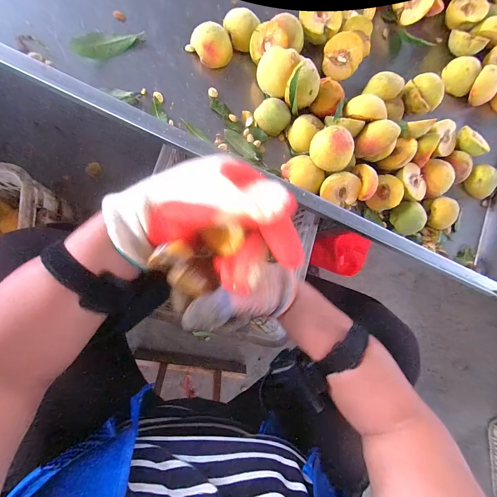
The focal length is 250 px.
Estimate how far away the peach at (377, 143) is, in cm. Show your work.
Endpoints: (355, 140), (396, 140)
Real size ≈ 6.3 cm
Apparent size = 396 − 355 = 41 px
Depth = focal length × real size / apparent size = 250 × 6.3 / 41 = 38.4 cm
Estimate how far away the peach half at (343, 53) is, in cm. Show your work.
Endpoints: (343, 31), (343, 80)
Real size ≈ 8.1 cm
Apparent size = 80 − 31 = 49 px
Depth = focal length × real size / apparent size = 250 × 8.1 / 49 = 41.3 cm
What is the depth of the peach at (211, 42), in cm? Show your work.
Endpoints: (211, 21), (211, 69)
Real size ≈ 7.1 cm
Apparent size = 69 − 21 = 48 px
Depth = focal length × real size / apparent size = 250 × 7.1 / 48 = 37.0 cm
